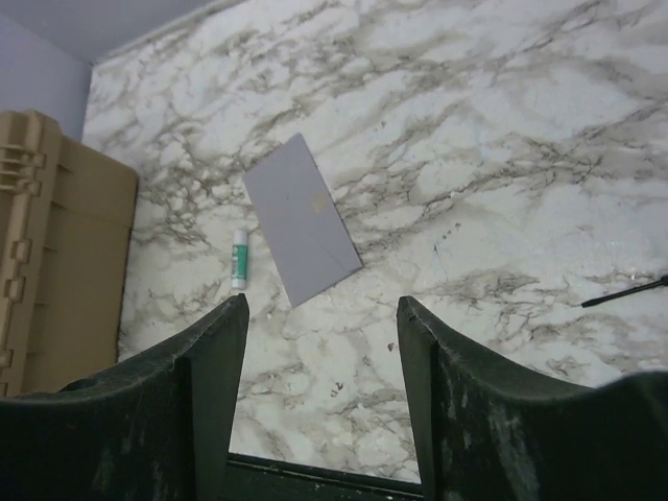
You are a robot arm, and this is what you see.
Robot, how far are your fingertips from the thin black stick at (626,293)? 0.355 metres
does the tool need to go right to center on the small green-and-white glue stick at (241,260)
Write 1 for yes and 0 for no. 0
How far is the small green-and-white glue stick at (241,260) from me, looking through this camera? 0.574 metres
